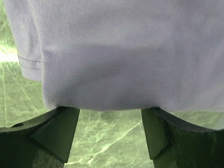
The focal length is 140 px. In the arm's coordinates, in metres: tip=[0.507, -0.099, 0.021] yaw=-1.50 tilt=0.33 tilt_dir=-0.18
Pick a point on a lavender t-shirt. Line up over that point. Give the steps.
Lavender t-shirt: pixel (115, 52)
Spot straight below the gripper: (109, 100)
Error right in the image ≈ 0.005 m
Error up in the image ≈ 0.058 m
Image right, in the arm's axes = (cos(yaw), sin(yaw)) = (cos(-1.50), sin(-1.50)) = (0.071, -0.997)
Image up, in the arm's axes = (-sin(yaw), cos(yaw)) = (0.997, 0.071)
Move = error right · image right + error up · image up = 0.005 · (0.071, -0.997) + 0.058 · (0.997, 0.071) = (0.058, -0.001) m
New position = tip + move = (0.507, -0.099) + (0.058, -0.001) = (0.565, -0.100) m
Length of the move = √(0.058² + (-0.001)²) = 0.058 m
Lined up already (within 0.02 m)? 0.058 ≥ 0.02, so no
